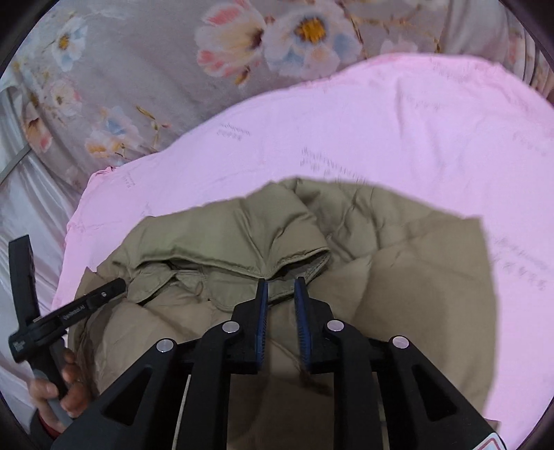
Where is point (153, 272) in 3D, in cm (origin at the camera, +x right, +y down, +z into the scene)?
(-13.8, 4.4, 20.5)

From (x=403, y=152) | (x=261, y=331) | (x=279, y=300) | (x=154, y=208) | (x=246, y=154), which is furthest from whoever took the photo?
(x=154, y=208)

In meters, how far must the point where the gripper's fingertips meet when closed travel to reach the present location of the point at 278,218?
0.06

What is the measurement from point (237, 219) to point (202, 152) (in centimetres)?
28.4

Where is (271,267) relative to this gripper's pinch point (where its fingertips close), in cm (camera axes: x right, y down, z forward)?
(-0.6, -1.2, 1.7)

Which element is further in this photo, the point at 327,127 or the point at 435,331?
the point at 327,127

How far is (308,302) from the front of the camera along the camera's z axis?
9.5 cm

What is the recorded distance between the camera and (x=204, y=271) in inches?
7.18

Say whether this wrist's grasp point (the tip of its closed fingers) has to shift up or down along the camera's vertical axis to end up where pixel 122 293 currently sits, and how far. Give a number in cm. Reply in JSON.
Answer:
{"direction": "down", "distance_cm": 3.9}

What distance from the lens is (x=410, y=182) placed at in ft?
0.59

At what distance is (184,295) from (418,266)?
19.4cm

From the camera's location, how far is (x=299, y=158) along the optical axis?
0.884 feet

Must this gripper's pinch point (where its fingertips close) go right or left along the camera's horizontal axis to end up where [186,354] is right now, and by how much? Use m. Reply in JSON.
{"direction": "left", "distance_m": 0.036}

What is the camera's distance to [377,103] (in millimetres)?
279

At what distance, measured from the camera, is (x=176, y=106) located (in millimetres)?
432

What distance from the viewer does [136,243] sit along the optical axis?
21.9 cm

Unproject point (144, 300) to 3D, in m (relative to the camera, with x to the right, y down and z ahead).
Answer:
(-0.144, 0.073, 0.190)

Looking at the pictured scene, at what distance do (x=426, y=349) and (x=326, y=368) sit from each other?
0.212 feet

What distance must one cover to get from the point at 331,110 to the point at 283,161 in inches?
5.32

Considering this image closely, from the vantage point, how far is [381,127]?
0.800 ft

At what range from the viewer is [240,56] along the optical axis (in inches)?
13.43

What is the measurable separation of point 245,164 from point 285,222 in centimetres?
18.7

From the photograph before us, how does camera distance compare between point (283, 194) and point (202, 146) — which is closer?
point (283, 194)

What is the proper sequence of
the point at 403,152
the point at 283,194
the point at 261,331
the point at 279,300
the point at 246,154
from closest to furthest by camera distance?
the point at 261,331 → the point at 279,300 → the point at 283,194 → the point at 403,152 → the point at 246,154

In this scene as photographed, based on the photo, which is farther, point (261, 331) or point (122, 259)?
point (122, 259)

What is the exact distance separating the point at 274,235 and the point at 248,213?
1.48 inches

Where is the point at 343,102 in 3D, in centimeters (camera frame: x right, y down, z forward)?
(11.0, -22.1, 30.9)
